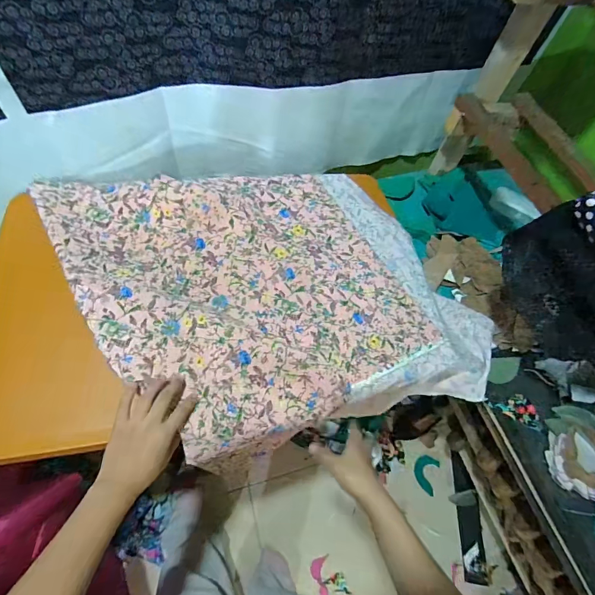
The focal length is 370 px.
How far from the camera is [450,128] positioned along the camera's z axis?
809 mm

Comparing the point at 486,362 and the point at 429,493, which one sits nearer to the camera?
the point at 486,362

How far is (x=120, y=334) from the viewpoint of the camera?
20.86 inches

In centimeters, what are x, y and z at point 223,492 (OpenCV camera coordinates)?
(-21.8, 57.5, 107.6)

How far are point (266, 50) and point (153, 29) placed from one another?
0.183 meters

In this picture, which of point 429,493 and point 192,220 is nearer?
point 192,220

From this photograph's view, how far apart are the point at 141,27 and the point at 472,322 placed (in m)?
0.762

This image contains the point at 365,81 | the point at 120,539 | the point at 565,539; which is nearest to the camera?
the point at 565,539

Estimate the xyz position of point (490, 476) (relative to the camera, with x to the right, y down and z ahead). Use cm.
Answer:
(44.7, 41.4, 84.4)

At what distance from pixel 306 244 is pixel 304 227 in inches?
1.76

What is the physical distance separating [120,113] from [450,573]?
145.3 cm

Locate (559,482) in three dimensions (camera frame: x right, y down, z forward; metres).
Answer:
(0.456, 0.322, 0.635)

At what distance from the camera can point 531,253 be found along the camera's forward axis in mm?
599

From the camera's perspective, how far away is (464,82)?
0.825m

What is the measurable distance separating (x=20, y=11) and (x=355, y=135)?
611 millimetres

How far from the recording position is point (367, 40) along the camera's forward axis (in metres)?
0.668

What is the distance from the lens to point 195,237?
2.210 ft

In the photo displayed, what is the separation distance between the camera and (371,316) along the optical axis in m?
0.652

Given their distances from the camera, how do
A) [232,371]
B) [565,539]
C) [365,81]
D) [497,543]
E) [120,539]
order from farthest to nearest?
[497,543], [120,539], [365,81], [565,539], [232,371]

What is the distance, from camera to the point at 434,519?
113.6 cm

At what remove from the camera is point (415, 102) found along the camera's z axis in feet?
2.748

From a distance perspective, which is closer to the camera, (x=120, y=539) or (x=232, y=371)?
(x=232, y=371)

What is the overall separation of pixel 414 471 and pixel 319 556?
392mm
